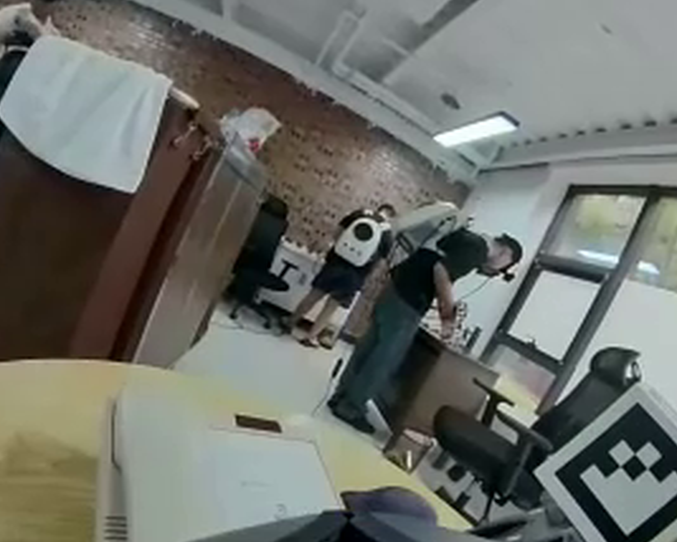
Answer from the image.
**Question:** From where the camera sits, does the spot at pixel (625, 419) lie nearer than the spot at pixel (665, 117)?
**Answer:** Yes.

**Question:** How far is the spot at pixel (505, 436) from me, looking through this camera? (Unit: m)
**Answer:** 1.57

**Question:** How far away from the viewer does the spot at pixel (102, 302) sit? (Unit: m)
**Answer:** 0.76

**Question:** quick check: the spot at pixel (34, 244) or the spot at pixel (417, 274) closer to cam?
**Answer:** spot at pixel (34, 244)

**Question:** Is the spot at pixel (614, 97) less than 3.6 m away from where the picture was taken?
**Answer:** Yes.

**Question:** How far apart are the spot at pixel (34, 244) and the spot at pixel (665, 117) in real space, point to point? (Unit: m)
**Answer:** 3.52

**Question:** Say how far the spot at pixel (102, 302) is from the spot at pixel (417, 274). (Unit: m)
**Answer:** 1.58

